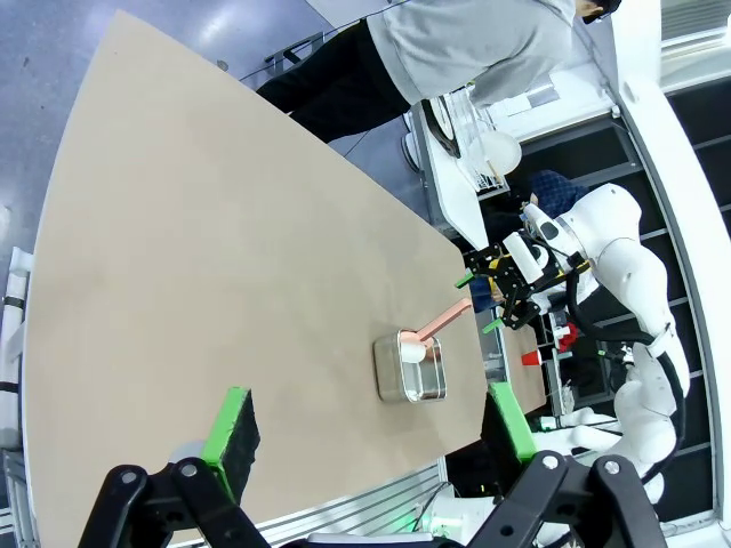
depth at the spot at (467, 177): 181.7 centimetres.
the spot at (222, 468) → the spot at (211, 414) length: 31.1 centimetres.
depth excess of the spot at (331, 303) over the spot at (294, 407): 13.2 centimetres.
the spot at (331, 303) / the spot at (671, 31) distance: 483.2 centimetres.
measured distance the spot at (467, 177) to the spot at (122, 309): 171.2 centimetres.
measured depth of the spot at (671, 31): 292.7 centimetres.
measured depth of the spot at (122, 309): 32.9 centimetres.
